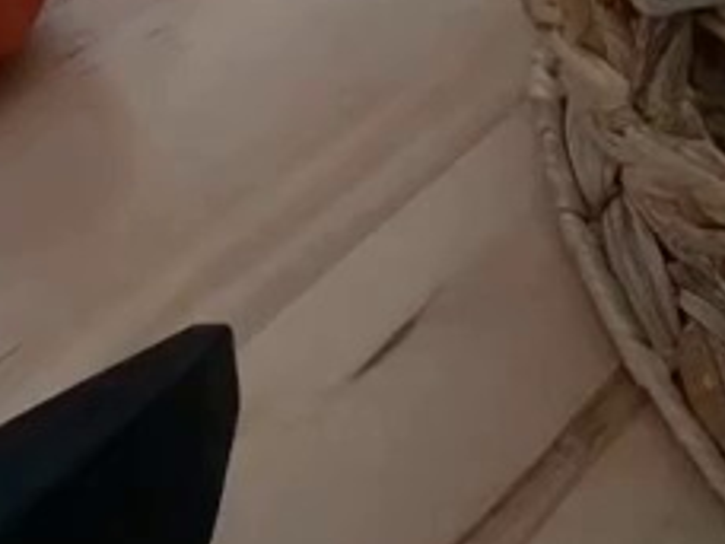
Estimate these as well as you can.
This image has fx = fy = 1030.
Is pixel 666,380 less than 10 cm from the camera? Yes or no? no
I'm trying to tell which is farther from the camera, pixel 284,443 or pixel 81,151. Pixel 81,151, I'd say.
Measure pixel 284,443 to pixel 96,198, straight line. 8.1 cm
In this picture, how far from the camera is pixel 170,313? 22.8 cm.
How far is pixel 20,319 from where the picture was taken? Roughly 23.0 cm.
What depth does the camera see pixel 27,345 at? Roughly 22.6 cm.
